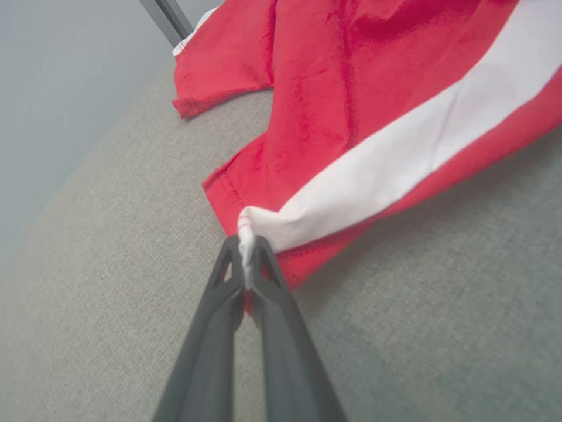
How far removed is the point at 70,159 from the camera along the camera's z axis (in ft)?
1.83

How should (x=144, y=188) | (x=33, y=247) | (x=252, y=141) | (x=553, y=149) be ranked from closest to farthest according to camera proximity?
(x=553, y=149) → (x=252, y=141) → (x=144, y=188) → (x=33, y=247)

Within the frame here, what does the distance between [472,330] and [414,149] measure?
76 millimetres

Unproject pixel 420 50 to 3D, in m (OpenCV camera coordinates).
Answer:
(0.079, -0.091, 0.168)

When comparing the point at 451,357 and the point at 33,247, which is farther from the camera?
the point at 33,247

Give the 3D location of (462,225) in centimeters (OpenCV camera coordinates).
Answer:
(8.2, 0.7, 13.9)

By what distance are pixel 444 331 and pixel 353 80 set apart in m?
0.14

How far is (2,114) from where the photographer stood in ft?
1.47

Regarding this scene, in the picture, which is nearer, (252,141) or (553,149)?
(553,149)

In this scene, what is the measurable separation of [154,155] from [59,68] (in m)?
0.44

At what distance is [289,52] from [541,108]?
0.426ft

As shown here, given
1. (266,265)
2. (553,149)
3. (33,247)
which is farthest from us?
(33,247)

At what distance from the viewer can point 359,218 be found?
118 millimetres

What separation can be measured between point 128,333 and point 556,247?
0.22 m

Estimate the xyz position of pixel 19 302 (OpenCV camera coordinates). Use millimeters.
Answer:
(-251, 88, 247)

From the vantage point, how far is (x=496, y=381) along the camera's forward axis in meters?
0.11

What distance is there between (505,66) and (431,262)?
8.9 cm

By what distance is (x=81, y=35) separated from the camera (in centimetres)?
48.4

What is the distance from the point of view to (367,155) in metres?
0.12

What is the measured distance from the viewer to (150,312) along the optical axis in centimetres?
17.1

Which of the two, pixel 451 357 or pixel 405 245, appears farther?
pixel 405 245

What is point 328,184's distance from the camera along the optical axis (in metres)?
0.12

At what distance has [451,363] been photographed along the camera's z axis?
0.12m
